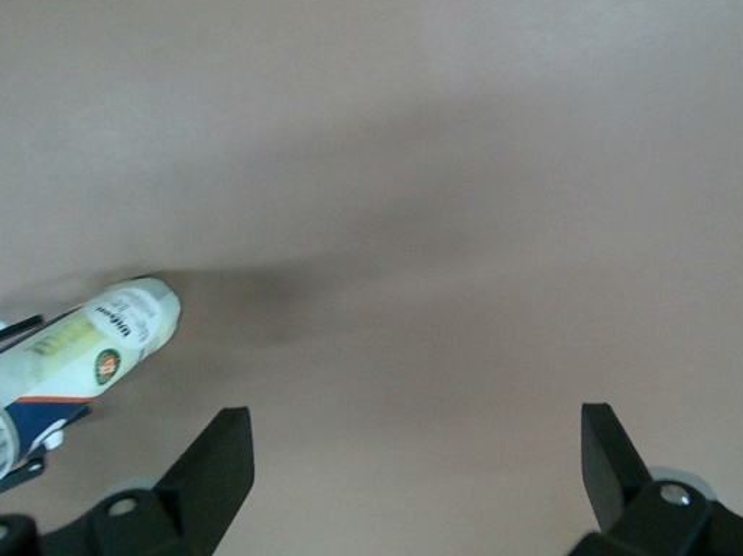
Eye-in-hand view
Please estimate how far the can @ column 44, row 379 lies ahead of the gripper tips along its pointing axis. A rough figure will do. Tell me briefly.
Close to 0.22 meters.
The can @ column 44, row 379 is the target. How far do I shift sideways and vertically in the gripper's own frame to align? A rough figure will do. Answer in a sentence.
You'd move 0.27 meters to the left and 0.08 meters down.
